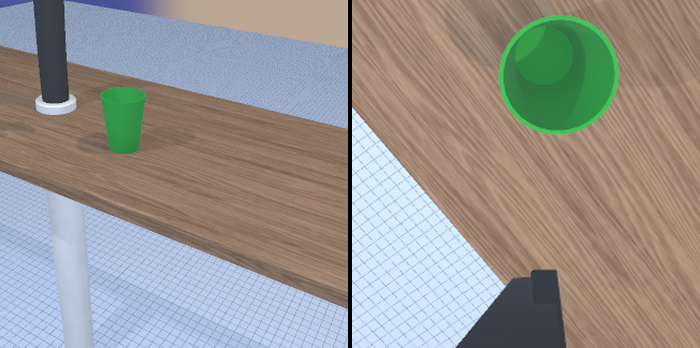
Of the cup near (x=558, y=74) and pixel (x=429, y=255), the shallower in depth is the cup near (x=558, y=74).
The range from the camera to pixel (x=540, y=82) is 44.6 cm.
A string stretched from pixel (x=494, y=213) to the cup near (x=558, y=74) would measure 14.6 cm.
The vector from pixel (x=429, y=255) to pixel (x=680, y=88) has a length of 114.6 cm.
